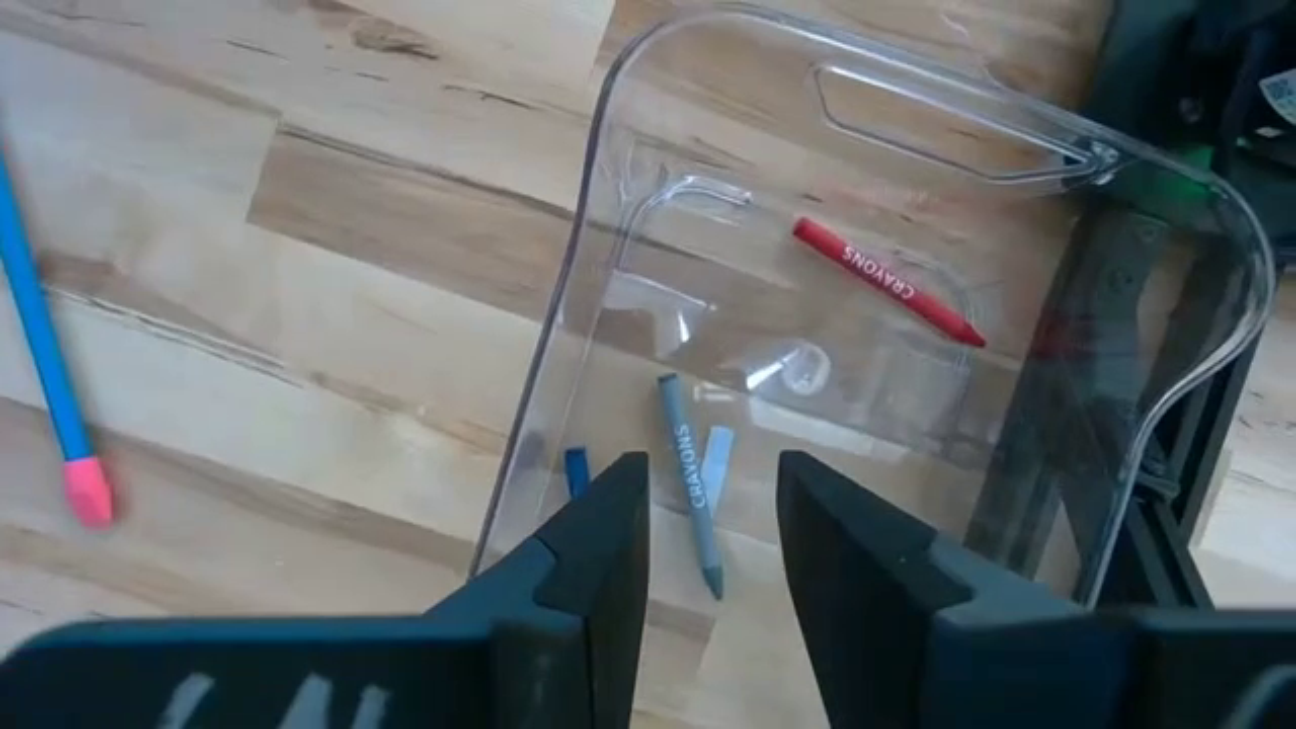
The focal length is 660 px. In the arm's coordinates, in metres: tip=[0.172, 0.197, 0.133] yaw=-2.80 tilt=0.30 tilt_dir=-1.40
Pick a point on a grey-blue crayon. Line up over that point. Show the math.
Grey-blue crayon: pixel (669, 383)
Spot straight below the gripper: (668, 390)
Gap right in the picture ≈ 0.000 m
Gap up in the picture ≈ 0.003 m
Picture right, in the arm's axes = (cos(yaw), sin(yaw)) = (cos(-2.80), sin(-2.80)) = (-0.942, -0.335)
Picture up, in the arm's axes = (-sin(yaw), cos(yaw)) = (0.335, -0.942)
Move = gap right × picture right + gap up × picture up = 0.000 × (-0.942, -0.335) + 0.003 × (0.335, -0.942) = (0.001, -0.003) m
Goal = tip + move = (0.172, 0.197) + (0.001, -0.003) = (0.173, 0.194) m
Length of the move = √(0.001² + (-0.003)²) = 0.003 m
Lined up already (within 0.02 m)? 0.003 < 0.02, so yes
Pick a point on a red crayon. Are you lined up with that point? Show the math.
Red crayon: pixel (857, 262)
Spot straight below the gripper: (668, 390)
Gap right in the picture ≈ 0.072 m
Gap up in the picture ≈ 0.050 m
Picture right, in the arm's axes = (cos(yaw), sin(yaw)) = (cos(-2.80), sin(-2.80)) = (-0.942, -0.335)
Picture up, in the arm's axes = (-sin(yaw), cos(yaw)) = (0.335, -0.942)
Move = gap right × picture right + gap up × picture up = 0.072 × (-0.942, -0.335) + 0.050 × (0.335, -0.942) = (-0.051, -0.071) m
Goal = tip + move = (0.172, 0.197) + (-0.051, -0.071) = (0.121, 0.126) m
Length of the move = √((-0.051)² + (-0.071)²) = 0.087 m
Lined up (within 0.02 m)? 0.087 ≥ 0.02, so no
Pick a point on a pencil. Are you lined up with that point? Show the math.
Pencil: pixel (88, 489)
Spot straight below the gripper: (668, 390)
Gap right in the picture ≈ -0.208 m
Gap up in the picture ≈ -0.033 m
Picture right, in the arm's axes = (cos(yaw), sin(yaw)) = (cos(-2.80), sin(-2.80)) = (-0.942, -0.335)
Picture up, in the arm's axes = (-sin(yaw), cos(yaw)) = (0.335, -0.942)
Move = gap right × picture right + gap up × picture up = -0.208 × (-0.942, -0.335) + (-0.033) × (0.335, -0.942) = (0.185, 0.101) m
Goal = tip + move = (0.172, 0.197) + (0.185, 0.101) = (0.357, 0.298) m
Length of the move = √(0.185² + 0.101²) = 0.211 m
Lined up (within 0.02 m)? 0.211 ≥ 0.02, so no
